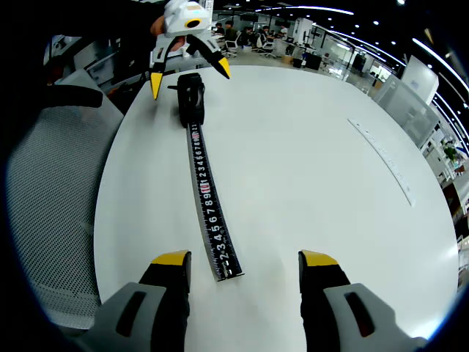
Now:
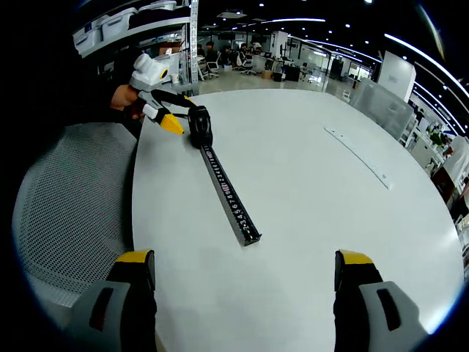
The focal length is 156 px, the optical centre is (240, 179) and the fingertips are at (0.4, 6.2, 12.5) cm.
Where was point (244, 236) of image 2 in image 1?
[219, 269]
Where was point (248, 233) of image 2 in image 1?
[225, 266]
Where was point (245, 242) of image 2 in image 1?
[220, 277]
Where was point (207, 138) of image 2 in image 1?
[196, 115]
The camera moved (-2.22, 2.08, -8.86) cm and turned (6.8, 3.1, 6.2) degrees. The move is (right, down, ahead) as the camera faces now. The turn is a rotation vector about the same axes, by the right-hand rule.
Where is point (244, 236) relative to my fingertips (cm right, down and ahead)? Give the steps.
In image 1: (219, 269)
Lens distortion: too large to triangulate
Depth by eye ~ 20.5 cm
Right of the camera ~ 0.6 cm
Down from the camera ~ 7.8 cm
From the fingertips = (right, down, depth) - fingertips = (0.6, 7.8, 20.5) - (0.4, 6.2, 12.5) = (0.2, 1.6, 8.0) cm
If I closed now, would that point be between the fingertips? no
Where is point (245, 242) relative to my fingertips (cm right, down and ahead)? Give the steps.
In image 1: (220, 277)
Lens distortion: too large to triangulate
Depth by eye ~ 20.5 cm
Right of the camera ~ 0.7 cm
Down from the camera ~ 8.7 cm
From the fingertips = (right, down, depth) - fingertips = (0.7, 8.7, 20.5) - (0.4, 6.2, 12.5) = (0.3, 2.5, 8.0) cm
If I closed now, would that point be between the fingertips? no
